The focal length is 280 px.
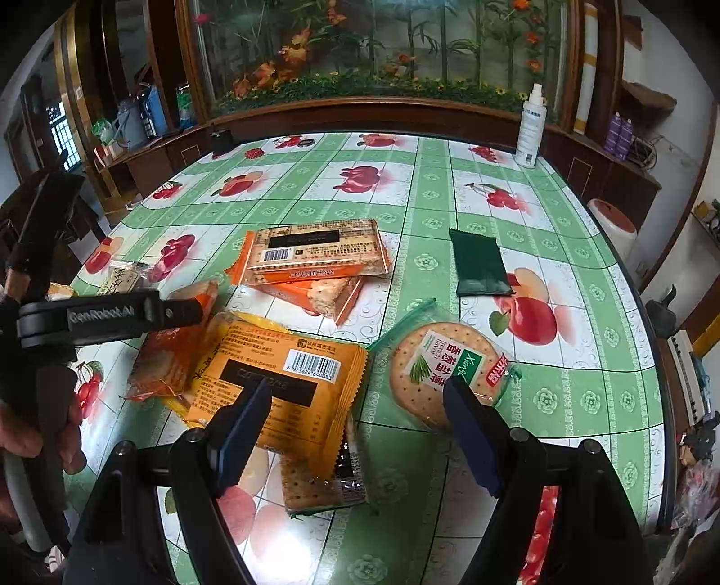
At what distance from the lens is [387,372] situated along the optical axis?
7.35 inches

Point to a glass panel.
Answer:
(383, 45)

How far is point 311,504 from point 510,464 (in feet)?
0.350

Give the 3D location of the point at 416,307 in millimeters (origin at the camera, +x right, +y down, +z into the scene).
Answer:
(48, 2, 220)

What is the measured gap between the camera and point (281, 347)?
15.9 centimetres

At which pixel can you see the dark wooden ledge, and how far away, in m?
(360, 113), 0.978 m

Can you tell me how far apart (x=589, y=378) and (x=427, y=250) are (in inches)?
7.67

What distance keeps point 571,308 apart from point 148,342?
0.368m

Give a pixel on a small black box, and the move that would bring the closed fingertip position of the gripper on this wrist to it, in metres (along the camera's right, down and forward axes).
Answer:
(222, 141), offset (-0.319, -0.422, 0.388)

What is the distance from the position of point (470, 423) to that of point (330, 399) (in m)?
0.078

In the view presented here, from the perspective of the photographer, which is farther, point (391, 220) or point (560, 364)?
point (391, 220)

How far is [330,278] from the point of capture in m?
0.217

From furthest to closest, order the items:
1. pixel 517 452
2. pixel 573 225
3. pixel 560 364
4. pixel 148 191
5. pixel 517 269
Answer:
pixel 148 191
pixel 573 225
pixel 517 269
pixel 560 364
pixel 517 452

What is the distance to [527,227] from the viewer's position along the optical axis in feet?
0.942

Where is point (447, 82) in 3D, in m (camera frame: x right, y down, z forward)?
(0.387, -0.940, 0.850)

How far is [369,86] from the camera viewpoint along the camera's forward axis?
93.0 cm

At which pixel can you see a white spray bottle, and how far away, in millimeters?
(531, 126), 346 millimeters

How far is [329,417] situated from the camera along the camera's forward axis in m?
0.136

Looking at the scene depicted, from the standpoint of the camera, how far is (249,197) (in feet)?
1.188

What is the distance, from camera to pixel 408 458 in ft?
0.486

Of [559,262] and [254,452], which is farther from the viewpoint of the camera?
[559,262]
